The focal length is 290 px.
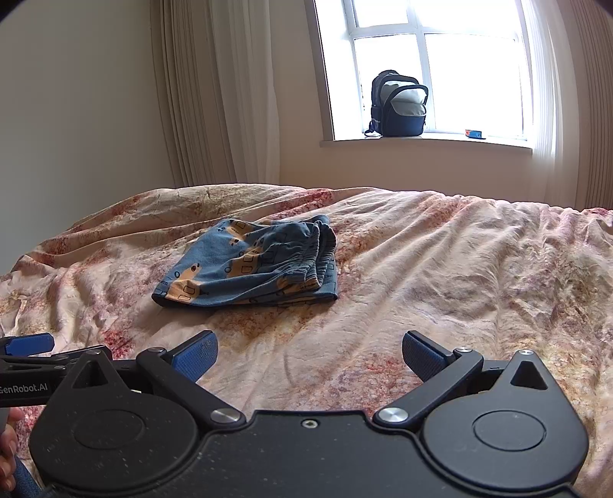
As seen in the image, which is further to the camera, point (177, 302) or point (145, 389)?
point (177, 302)

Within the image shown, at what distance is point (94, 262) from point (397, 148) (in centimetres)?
158.8

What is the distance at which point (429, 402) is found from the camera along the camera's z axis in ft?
0.200

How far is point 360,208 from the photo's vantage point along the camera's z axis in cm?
49.5

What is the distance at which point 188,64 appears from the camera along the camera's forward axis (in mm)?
1615

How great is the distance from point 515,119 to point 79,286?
106.27 inches

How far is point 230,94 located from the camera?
167.7cm

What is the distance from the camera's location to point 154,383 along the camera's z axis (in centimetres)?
7.1

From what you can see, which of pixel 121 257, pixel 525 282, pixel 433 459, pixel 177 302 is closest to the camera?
pixel 433 459

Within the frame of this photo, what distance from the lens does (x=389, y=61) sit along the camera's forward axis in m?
1.853

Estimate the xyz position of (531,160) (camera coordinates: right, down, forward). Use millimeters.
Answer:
(1248, -585, 1177)

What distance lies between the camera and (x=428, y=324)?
0.264m

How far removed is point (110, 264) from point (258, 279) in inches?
15.39

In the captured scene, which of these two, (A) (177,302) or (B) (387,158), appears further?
(B) (387,158)

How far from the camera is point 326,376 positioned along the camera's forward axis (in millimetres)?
231

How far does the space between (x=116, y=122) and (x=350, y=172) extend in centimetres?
176.3

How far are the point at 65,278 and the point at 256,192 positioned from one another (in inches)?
18.45

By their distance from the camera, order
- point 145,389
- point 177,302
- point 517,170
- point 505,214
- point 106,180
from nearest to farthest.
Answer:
1. point 145,389
2. point 177,302
3. point 505,214
4. point 517,170
5. point 106,180

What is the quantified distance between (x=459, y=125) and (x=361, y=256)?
2.078m

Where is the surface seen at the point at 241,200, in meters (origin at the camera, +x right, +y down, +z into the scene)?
(-0.149, -0.140, 0.605)

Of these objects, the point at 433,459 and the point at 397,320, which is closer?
the point at 433,459

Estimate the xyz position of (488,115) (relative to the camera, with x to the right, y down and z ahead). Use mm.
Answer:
(1409, -1181, 1716)

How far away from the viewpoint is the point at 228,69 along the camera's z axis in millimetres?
1582
